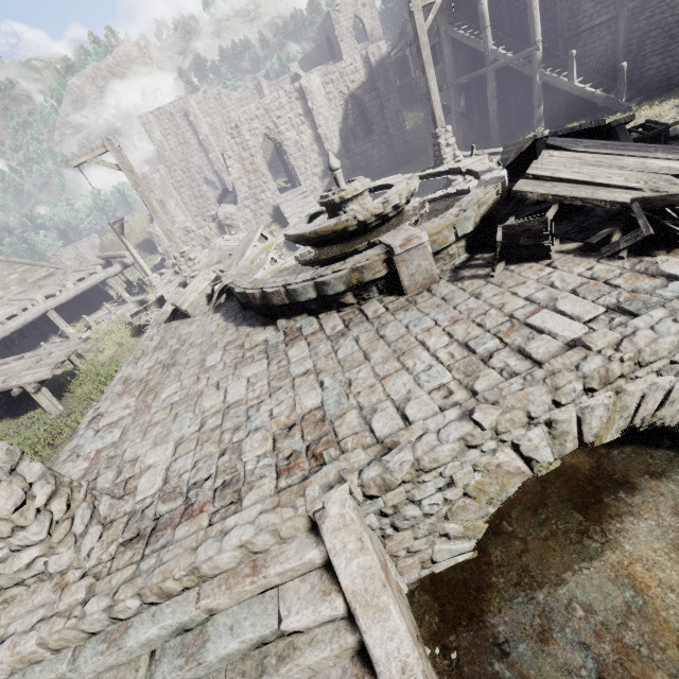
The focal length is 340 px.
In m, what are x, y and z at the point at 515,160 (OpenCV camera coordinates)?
(3.65, -3.72, 7.07)

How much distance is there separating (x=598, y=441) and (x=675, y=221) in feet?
8.71

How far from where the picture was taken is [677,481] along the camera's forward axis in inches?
130

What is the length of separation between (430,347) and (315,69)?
52.6 meters

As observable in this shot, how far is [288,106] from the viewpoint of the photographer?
2345 centimetres

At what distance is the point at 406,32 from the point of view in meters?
37.0

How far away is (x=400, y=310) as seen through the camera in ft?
16.2

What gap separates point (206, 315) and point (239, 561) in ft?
22.1

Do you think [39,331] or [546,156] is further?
[39,331]

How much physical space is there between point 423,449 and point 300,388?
76.9 inches

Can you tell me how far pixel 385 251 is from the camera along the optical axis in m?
5.04

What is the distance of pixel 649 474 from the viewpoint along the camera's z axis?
3428mm

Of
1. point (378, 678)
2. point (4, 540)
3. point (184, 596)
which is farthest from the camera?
point (4, 540)

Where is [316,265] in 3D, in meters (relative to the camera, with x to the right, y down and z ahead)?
(-0.44, -1.43, 6.57)

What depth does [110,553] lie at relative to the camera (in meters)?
3.23

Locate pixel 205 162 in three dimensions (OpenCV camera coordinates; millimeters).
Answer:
(-16072, -21154, 40656)

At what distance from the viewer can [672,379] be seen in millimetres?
2939

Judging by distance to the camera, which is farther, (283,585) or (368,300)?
(368,300)

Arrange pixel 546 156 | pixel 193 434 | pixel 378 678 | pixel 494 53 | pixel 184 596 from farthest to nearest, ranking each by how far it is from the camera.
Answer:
1. pixel 494 53
2. pixel 546 156
3. pixel 193 434
4. pixel 184 596
5. pixel 378 678

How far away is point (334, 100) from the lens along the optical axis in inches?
941

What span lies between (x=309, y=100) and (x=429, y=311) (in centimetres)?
2480

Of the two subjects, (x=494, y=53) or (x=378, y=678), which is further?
(x=494, y=53)

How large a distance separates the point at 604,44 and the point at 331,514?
23484 millimetres
